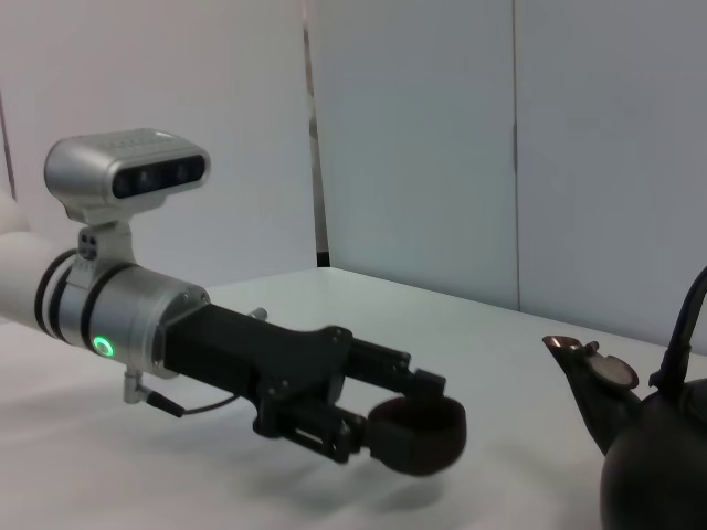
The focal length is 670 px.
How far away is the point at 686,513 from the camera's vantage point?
24.1 centimetres

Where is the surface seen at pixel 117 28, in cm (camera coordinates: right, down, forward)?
(-28.7, -28.2, 79.9)

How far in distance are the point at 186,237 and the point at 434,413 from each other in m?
0.61

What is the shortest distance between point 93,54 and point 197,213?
0.23 m

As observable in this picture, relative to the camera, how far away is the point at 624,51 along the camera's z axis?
589 millimetres

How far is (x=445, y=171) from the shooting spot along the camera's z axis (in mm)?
805

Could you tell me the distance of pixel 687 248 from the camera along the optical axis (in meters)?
0.57

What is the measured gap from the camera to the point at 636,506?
256mm

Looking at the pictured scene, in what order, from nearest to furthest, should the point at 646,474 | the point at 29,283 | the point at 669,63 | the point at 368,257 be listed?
the point at 646,474 → the point at 29,283 → the point at 669,63 → the point at 368,257

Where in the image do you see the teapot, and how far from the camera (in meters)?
(663, 469), 0.253 meters

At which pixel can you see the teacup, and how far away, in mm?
[422, 438], 320 mm

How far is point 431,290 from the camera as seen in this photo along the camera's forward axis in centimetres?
84.6

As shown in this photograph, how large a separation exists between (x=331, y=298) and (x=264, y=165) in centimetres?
23.8

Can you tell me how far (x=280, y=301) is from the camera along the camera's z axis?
32.65 inches

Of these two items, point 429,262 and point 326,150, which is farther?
point 326,150

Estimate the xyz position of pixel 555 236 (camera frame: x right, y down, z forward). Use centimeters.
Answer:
(19.9, -3.1, 68.9)

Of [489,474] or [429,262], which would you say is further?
[429,262]

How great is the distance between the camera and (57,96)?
2.531 ft

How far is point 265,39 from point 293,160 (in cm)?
16.8
